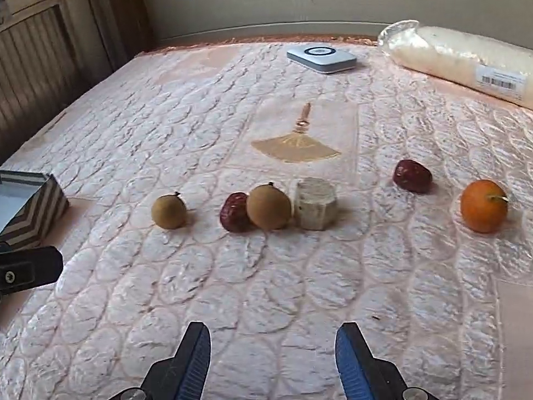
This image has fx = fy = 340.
Prompt: Is the pale chunk located at <315, 204> too wide to fit between gripper fingers opened all the way to 0.052 m? (Y/N)
Response: N

Prompt: Which 3D move takes the pale chunk located at <315, 204> to the brown fruit located at <168, 211>, stated as camera left/right, up/down and forward/back distances? Round it.
Response: left: 0.09 m, down: 0.00 m, forward: 0.02 m

Prompt: The orange located at <484, 206> is the destination. Which way should the brown fruit located at <168, 211> be pushed: left or right?
Response: right

Prompt: To reach the pale chunk located at <315, 204>, which way would the red date located at <234, 211> need to slide across the image, right or left?
Response: right

